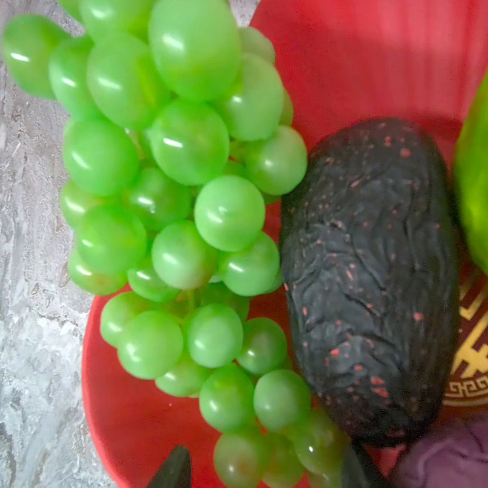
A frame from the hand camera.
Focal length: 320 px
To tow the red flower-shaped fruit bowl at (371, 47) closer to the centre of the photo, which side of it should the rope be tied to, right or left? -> left
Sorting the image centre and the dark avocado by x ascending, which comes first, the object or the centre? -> the centre
